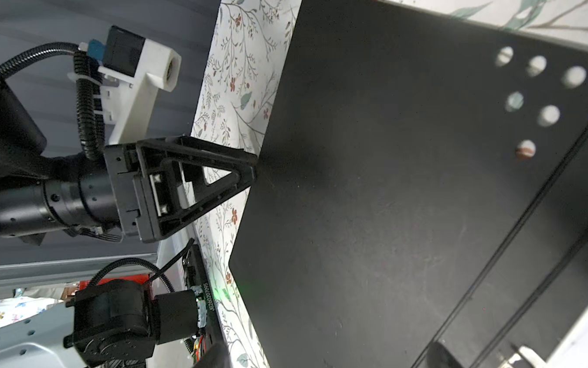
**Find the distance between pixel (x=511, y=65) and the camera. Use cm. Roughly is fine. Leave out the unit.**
12

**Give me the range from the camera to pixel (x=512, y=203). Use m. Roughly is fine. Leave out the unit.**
0.12

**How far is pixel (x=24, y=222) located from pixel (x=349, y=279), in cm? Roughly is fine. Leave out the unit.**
25

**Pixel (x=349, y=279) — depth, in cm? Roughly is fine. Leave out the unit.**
20

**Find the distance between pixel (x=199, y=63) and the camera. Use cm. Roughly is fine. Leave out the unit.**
54

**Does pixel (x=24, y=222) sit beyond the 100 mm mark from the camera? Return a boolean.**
True

